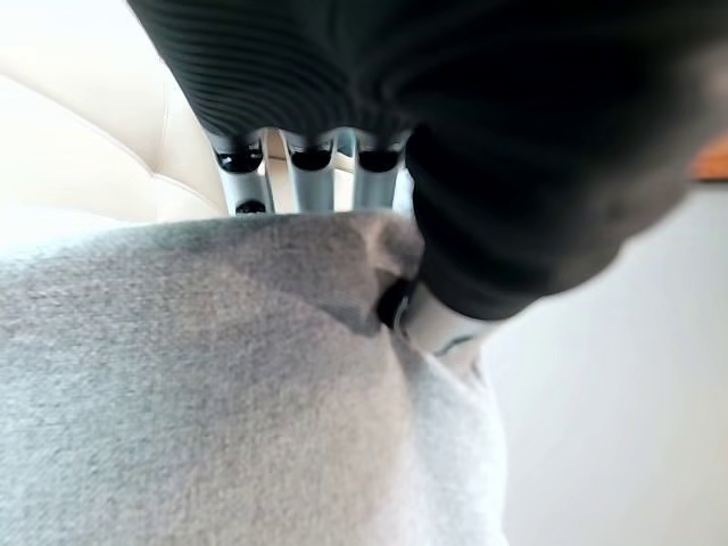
how far away is point <580, 198> from the camera in this shot
Give it in centimeters.
Around 5.0 centimeters
Distance of point <193, 183> from the lens? Give it in centimeters.
Around 54.7 centimeters
Looking at this photo, what's the depth of point <228, 414>? Give it in centimeters.
Around 9.4 centimeters
